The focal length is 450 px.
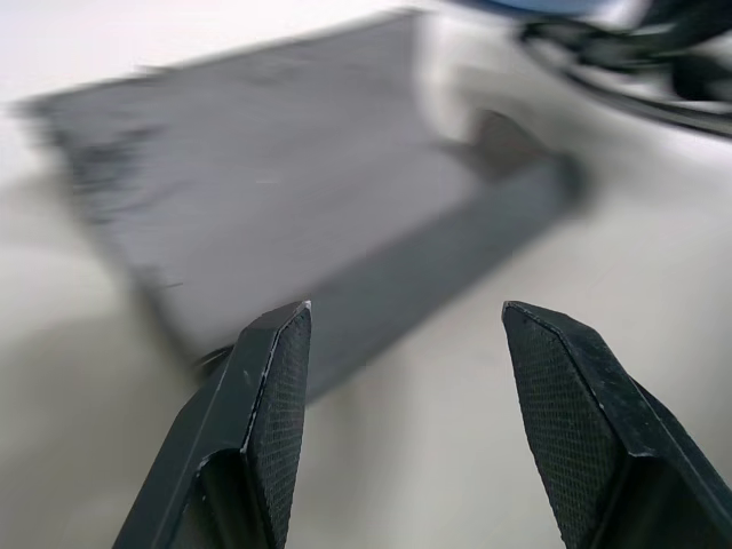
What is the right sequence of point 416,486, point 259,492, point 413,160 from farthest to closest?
1. point 413,160
2. point 416,486
3. point 259,492

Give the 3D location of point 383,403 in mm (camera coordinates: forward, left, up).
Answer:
(134, -5, -37)

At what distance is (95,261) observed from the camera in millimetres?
150

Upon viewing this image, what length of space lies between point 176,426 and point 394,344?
0.090 m

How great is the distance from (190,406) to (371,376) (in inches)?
3.11

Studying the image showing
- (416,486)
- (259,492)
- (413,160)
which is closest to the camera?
(259,492)

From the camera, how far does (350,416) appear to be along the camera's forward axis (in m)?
0.130

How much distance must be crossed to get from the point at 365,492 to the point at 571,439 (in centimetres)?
6.2

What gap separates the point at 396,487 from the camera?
0.117 metres

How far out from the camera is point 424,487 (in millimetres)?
117

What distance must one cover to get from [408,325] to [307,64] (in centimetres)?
10.2

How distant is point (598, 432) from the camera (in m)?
0.063

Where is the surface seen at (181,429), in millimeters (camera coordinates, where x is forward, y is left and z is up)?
(62, 26, -21)

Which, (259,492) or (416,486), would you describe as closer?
(259,492)

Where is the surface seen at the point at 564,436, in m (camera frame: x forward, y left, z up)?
(0.073, -0.032, -0.026)

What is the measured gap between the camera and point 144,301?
0.467ft

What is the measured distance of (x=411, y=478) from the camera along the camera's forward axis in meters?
0.119

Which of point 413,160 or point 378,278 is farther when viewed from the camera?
point 413,160

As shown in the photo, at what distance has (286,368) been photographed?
7.9cm

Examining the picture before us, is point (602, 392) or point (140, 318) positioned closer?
point (602, 392)

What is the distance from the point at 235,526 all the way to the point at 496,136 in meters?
0.203

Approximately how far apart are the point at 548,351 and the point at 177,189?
5.10 inches

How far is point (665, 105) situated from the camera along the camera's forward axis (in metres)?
0.193
